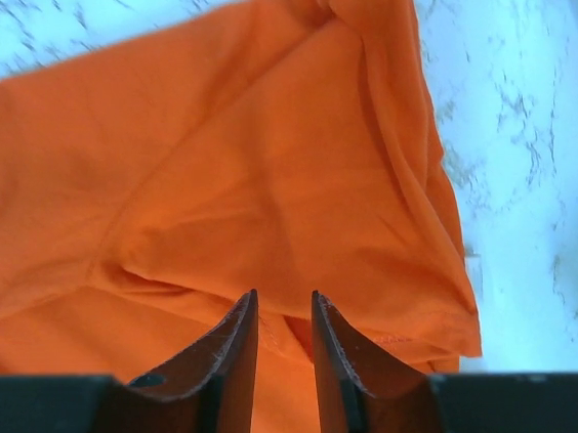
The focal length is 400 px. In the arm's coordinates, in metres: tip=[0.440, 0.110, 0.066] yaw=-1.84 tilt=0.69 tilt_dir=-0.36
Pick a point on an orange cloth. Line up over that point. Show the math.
Orange cloth: at (244, 147)
Going straight down, the gripper lands at: (277, 275)
Error right in the image ≈ -0.014 m
Error up in the image ≈ 0.058 m
Image right, in the arm's axes = (cos(yaw), sin(yaw)) = (cos(-1.84), sin(-1.84)) = (-0.266, -0.964)
Image up, in the arm's axes = (-sin(yaw), cos(yaw)) = (0.964, -0.266)
Move = error right × image right + error up × image up = -0.014 × (-0.266, -0.964) + 0.058 × (0.964, -0.266) = (0.060, -0.002) m
Goal = tip + move = (0.440, 0.110) + (0.060, -0.002) = (0.500, 0.108) m
Length of the move = √(0.060² + (-0.002)²) = 0.060 m
Lined up already (within 0.02 m)? 0.060 ≥ 0.02, so no
